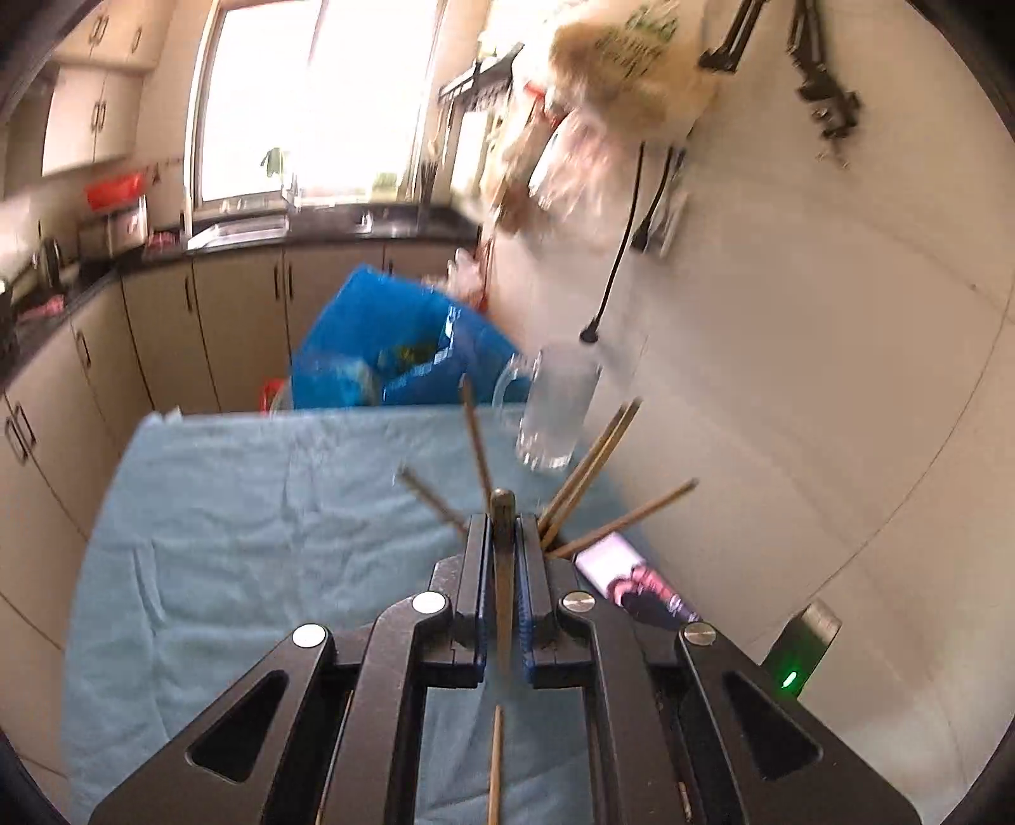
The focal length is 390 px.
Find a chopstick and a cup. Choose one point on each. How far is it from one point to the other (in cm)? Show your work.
Chopstick: at (583, 545), depth ≈ 29.6 cm
Cup: at (562, 374), depth ≈ 45.4 cm
Difference across the image ≈ 15.5 cm
Depth difference = 45.4 - 29.6 = 15.8 cm
Straight-line distance = √(difference across the image² + depth difference²) = √(15.5² + 15.8²) = 22.1 cm
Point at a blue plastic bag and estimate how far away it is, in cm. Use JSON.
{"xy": [379, 313], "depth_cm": 73.3}
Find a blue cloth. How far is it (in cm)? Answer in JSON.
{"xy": [238, 531], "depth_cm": 34.7}
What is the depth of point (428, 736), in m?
0.241
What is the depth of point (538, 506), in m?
0.476
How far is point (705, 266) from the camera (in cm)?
45.8
